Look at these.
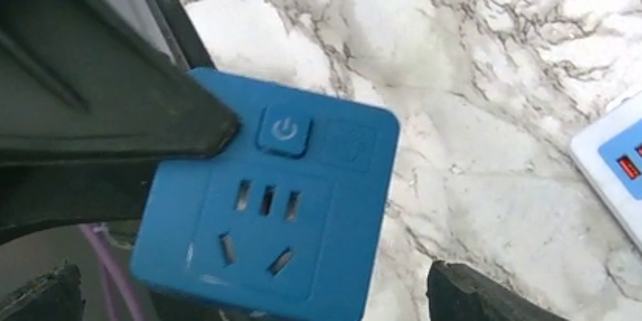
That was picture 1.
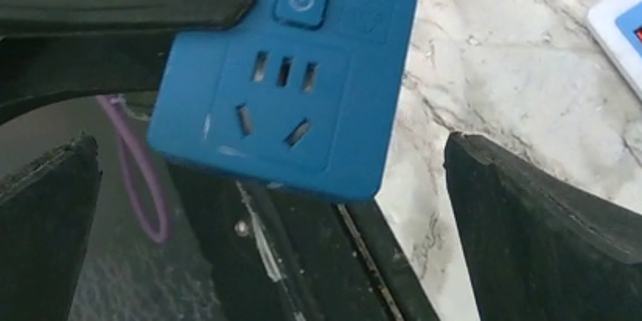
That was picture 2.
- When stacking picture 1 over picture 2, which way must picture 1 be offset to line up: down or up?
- up
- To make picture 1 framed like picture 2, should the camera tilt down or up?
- down
